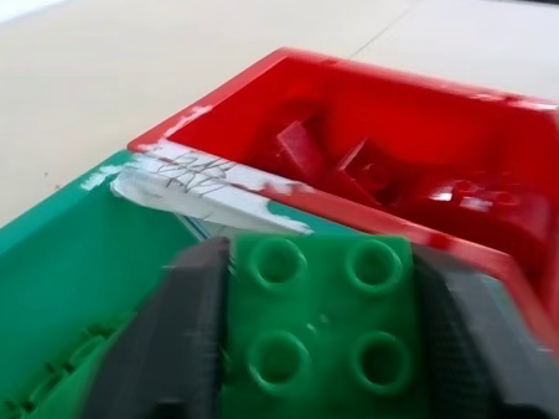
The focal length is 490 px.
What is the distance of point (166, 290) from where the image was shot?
0.073 metres

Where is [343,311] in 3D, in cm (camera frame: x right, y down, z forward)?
(1.1, 1.7, 8.2)

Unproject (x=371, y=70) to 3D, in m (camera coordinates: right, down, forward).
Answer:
(0.048, -0.074, 0.259)

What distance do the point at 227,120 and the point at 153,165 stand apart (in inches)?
2.36

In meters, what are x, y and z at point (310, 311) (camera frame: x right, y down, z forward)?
(0.005, 0.017, 0.082)

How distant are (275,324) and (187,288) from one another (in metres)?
0.017

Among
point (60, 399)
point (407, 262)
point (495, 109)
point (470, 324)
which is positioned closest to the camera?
point (470, 324)

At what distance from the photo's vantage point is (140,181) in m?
0.181

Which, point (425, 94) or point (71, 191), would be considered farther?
point (425, 94)

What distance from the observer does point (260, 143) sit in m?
0.259

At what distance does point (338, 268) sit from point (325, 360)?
0.016 metres

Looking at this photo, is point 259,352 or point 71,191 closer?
point 259,352

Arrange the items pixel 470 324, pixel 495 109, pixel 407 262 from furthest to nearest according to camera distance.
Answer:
1. pixel 495 109
2. pixel 407 262
3. pixel 470 324

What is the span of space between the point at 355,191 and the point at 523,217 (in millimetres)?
74

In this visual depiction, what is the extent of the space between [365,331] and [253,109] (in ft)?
0.618

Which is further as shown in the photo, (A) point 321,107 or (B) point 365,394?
(A) point 321,107

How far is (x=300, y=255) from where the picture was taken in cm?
8.6

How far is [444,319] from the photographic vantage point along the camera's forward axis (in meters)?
0.071

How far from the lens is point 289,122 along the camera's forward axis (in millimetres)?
261

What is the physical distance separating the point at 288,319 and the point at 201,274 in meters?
0.017

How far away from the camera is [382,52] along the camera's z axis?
0.484 metres

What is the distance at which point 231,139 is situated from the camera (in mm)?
241

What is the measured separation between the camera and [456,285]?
7.2 cm
